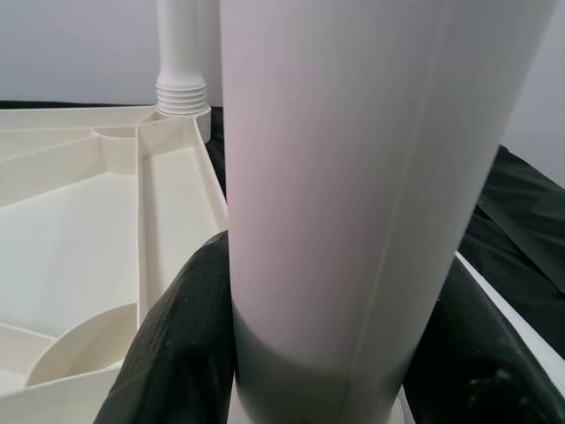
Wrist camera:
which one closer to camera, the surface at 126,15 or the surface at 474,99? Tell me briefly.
The closer one is the surface at 474,99.
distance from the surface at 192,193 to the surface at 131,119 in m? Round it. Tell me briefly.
My estimate is 0.11 m.
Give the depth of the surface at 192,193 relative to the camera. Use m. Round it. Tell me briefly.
Looks like 0.25 m.
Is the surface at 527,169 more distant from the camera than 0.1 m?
yes
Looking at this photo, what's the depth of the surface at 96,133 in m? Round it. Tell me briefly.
It's roughly 0.29 m from the lens.
